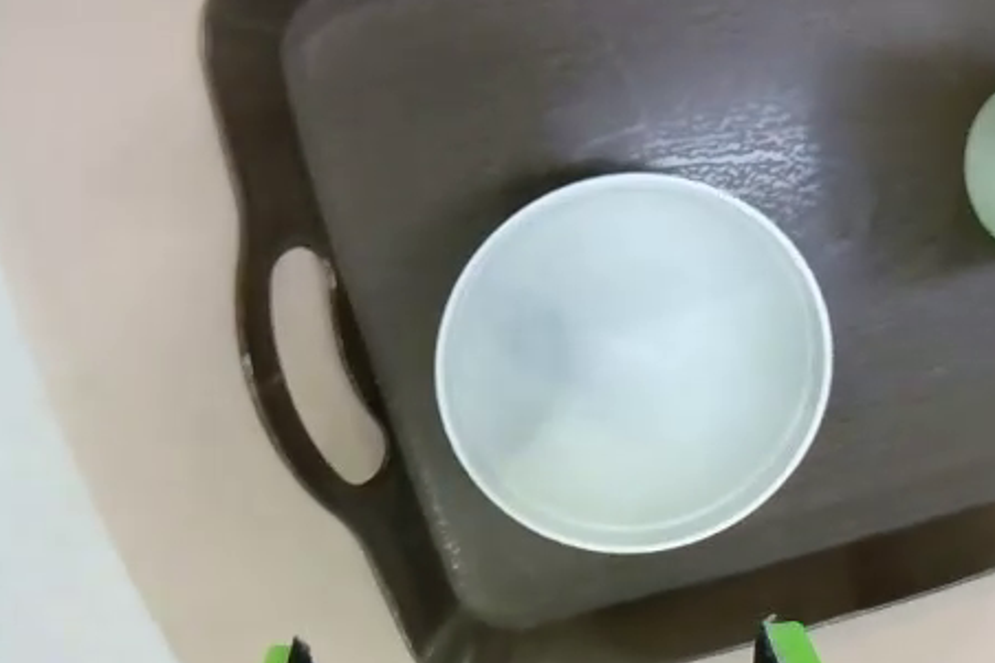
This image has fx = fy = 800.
**Question:** Tell me if the white bowl at x=632, y=357 would slide into a 7 cm opening without touching the sides.
**Answer:** No

